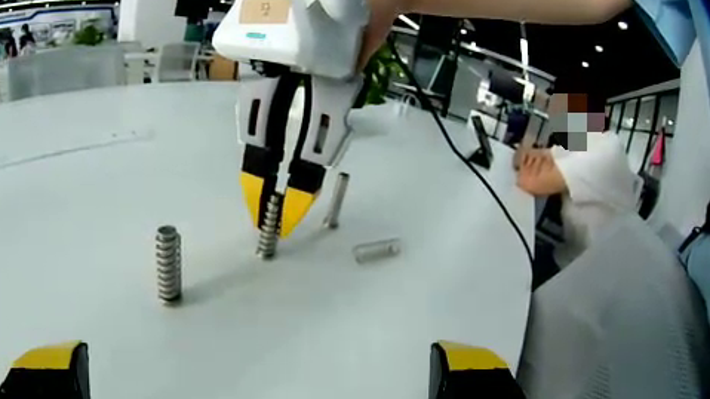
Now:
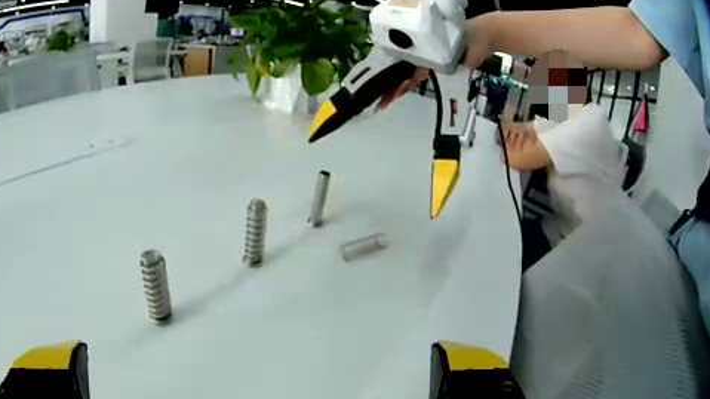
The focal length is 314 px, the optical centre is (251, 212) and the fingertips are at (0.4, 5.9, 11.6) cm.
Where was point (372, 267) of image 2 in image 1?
[384, 271]
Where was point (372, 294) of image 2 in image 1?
[382, 296]
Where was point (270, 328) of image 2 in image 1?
[279, 320]
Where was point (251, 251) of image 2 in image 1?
[265, 243]
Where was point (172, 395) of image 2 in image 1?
[175, 377]
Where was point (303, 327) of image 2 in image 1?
[311, 321]
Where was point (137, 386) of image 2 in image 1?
[140, 365]
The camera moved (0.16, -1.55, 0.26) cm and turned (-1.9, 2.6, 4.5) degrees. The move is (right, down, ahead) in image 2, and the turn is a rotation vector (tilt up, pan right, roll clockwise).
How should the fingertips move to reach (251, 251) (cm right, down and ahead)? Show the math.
Same point in image 1: (265, 243)
Lens distortion: small
Corrected for the turn = (265, 243) rotated by (1.9, -2.6, -4.5) degrees = (253, 232)
Parallax in y = 232 - 251 = -19 px
Pixels from centre = 232 - 212 = 20 px
Depth = (focal length * move down - pixels from centre * move ahead) / parallax = (314 * (-1.55) - 20 * 0.26) / (-19) = (-486.7 - 5.2) / (-19) = -491.9 / (-19) = 25.9 cm
Right of the camera = (x - centre x) * depth / focal length = (251 - 251) * 25.9 / 314 = 0.0 cm
Down from the camera = (y - centre y) * depth / focal length = (251 - 212) * 25.9 / 314 = 3.2 cm
Offset = (right, down, depth) - fingertips = (0.0, 3.2, 25.9) - (0.4, 5.9, 11.6) = (-0.4, -2.7, 14.3) cm
Between the fingers? no
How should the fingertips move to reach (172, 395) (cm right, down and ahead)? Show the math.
Same point in image 1: (175, 377)
Lens distortion: too large to triangulate
Depth by eye ~ 15.9 cm
Right of the camera ~ -4.7 cm
Down from the camera ~ 10.9 cm
Offset = (right, down, depth) - fingertips = (-4.7, 10.9, 15.9) - (0.4, 5.9, 11.6) = (-5.1, 5.0, 4.3) cm
Between the fingers? no
